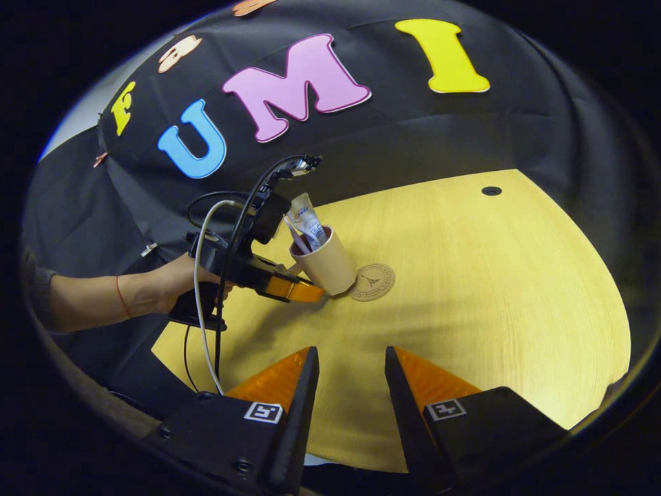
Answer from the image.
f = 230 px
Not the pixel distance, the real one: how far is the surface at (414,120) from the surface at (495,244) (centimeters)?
39.4 centimeters

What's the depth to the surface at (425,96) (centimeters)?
37.4 centimeters

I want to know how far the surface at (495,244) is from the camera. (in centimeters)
28.7 centimeters

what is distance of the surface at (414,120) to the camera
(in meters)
0.438 meters

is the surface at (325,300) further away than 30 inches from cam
no

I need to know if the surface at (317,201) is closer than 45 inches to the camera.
yes

